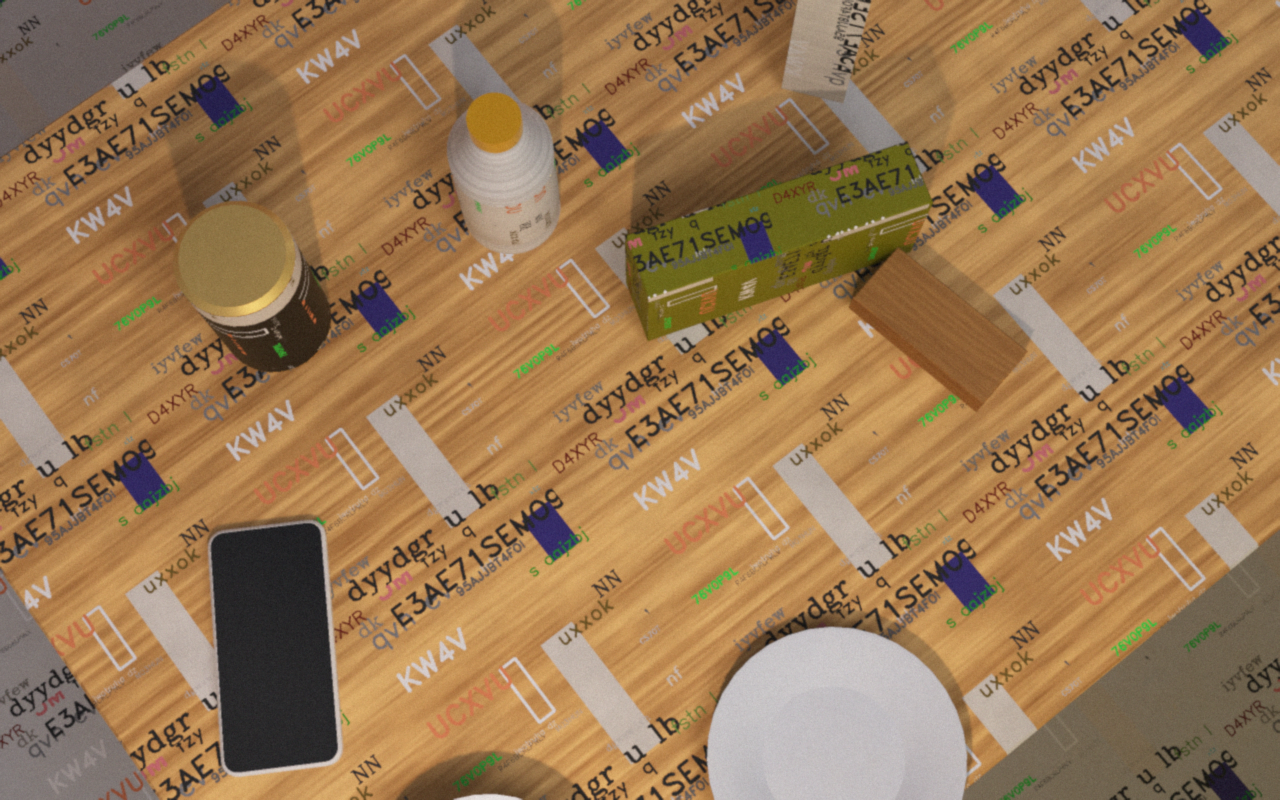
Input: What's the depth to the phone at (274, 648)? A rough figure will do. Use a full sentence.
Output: The phone at (274, 648) lies at roughly 1001 mm from the camera.
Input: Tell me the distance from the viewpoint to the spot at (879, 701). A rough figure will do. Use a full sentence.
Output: The spot at (879, 701) has a depth from the camera of 997 mm.
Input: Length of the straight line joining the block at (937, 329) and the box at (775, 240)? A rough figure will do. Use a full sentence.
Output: Between the block at (937, 329) and the box at (775, 240), the distance is 123 mm.
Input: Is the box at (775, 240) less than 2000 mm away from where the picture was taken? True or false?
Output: true
